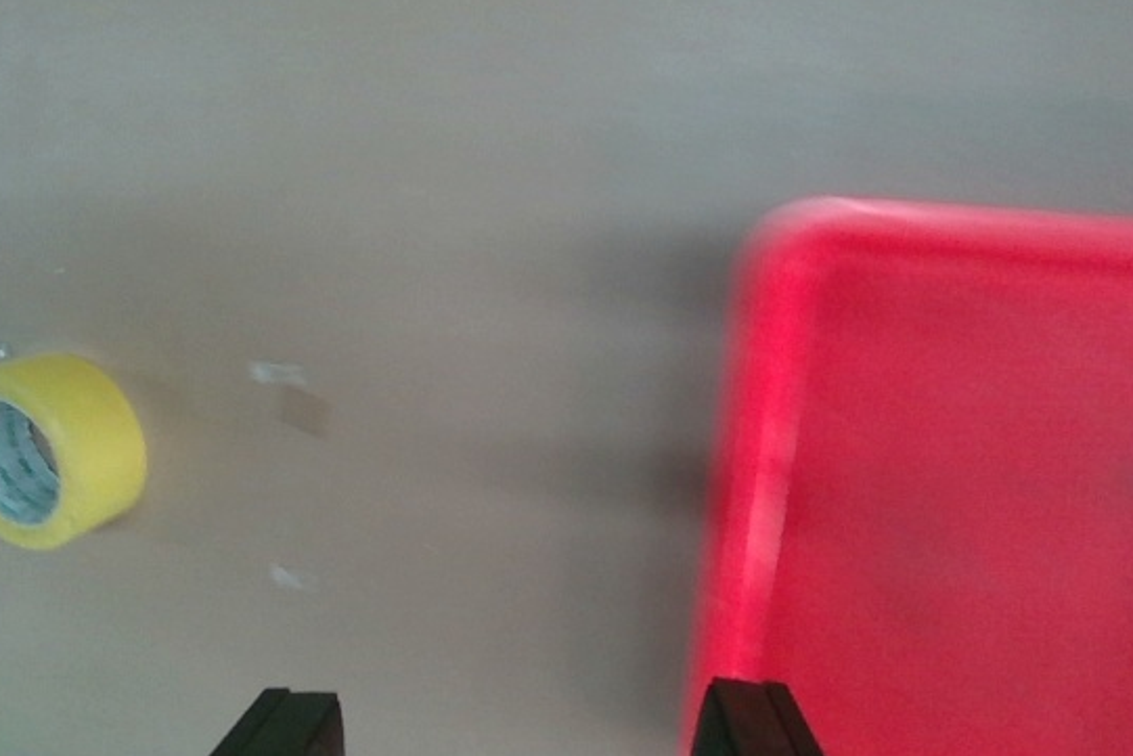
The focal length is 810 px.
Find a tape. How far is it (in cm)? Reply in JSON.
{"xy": [76, 463], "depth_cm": 45.5}
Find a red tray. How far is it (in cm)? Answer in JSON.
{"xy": [974, 545], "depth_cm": 37.6}
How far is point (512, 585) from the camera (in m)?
0.45
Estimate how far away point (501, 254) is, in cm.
39.4
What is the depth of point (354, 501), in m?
0.47
